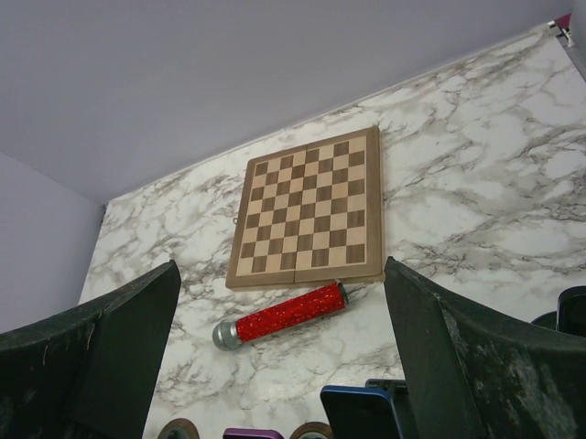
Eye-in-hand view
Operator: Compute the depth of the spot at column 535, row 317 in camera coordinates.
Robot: 432 mm
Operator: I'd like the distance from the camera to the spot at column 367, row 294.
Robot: 546 mm
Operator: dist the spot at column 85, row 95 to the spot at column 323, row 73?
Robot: 497 mm
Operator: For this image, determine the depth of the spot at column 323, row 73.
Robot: 711 mm
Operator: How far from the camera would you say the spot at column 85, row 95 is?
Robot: 744 mm
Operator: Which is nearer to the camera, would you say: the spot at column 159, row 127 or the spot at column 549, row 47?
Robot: the spot at column 549, row 47
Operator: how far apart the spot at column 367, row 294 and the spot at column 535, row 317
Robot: 215 mm
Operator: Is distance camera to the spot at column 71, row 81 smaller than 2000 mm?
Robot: yes
